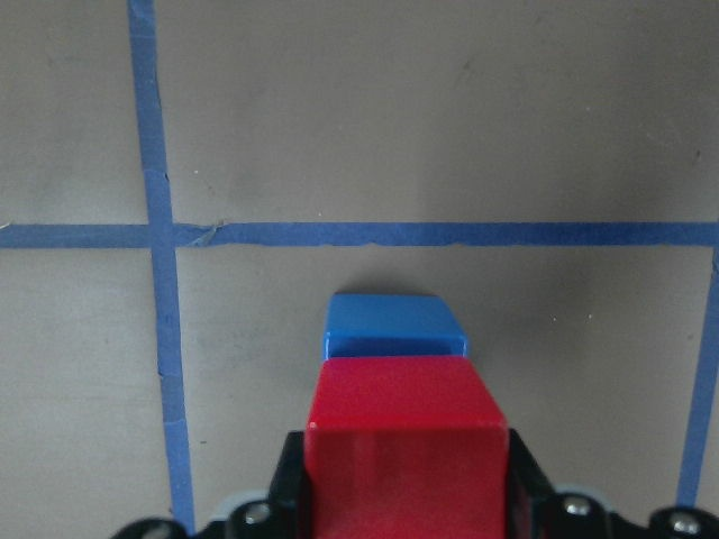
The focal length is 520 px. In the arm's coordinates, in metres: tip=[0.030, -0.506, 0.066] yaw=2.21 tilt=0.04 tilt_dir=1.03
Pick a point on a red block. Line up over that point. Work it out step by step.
Red block: pixel (408, 437)
Spot straight below the gripper: (400, 457)
Error right in the picture ≈ 0.000 m
Error up in the picture ≈ 0.019 m
Picture right, in the arm's axes = (cos(yaw), sin(yaw)) = (cos(2.21), sin(2.21)) = (-0.597, 0.803)
Picture up, in the arm's axes = (-sin(yaw), cos(yaw)) = (-0.803, -0.597)
Move = error right × picture right + error up × picture up = 0.000 × (-0.597, 0.803) + 0.019 × (-0.803, -0.597) = (-0.015, -0.011) m
Goal = tip + move = (0.030, -0.506) + (-0.015, -0.011) = (0.015, -0.517) m
Distance to move = √((-0.015)² + (-0.011)²) = 0.019 m
Lined up before the move (within 0.02 m)? 0.019 < 0.02, so yes
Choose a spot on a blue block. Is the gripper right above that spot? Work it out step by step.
Blue block: pixel (367, 325)
Spot straight below the gripper: (400, 457)
Error right in the picture ≈ -0.009 m
Error up in the picture ≈ 0.034 m
Picture right, in the arm's axes = (cos(yaw), sin(yaw)) = (cos(2.21), sin(2.21)) = (-0.597, 0.803)
Picture up, in the arm's axes = (-sin(yaw), cos(yaw)) = (-0.803, -0.597)
Move = error right × picture right + error up × picture up = -0.009 × (-0.597, 0.803) + 0.034 × (-0.803, -0.597) = (-0.022, -0.028) m
Goal = tip + move = (0.030, -0.506) + (-0.022, -0.028) = (0.008, -0.534) m
Distance to move = √((-0.022)² + (-0.028)²) = 0.036 m
Lined up (within 0.02 m)? 0.036 ≥ 0.02, so no
